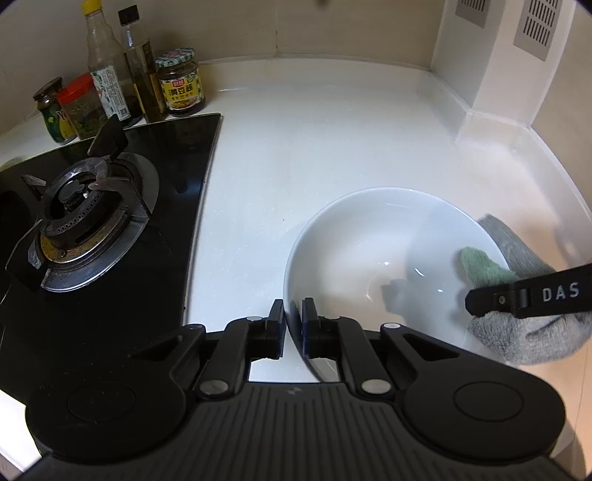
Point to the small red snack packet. Small red snack packet not visible
Depth to the point at (316, 62), please. 0.369 m
Say the depth of the point at (208, 61). 0.355 m
Where in the image do you see the black gas hob, and how far from the camera (in m)? (111, 229), 0.222 m
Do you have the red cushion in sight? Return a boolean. False
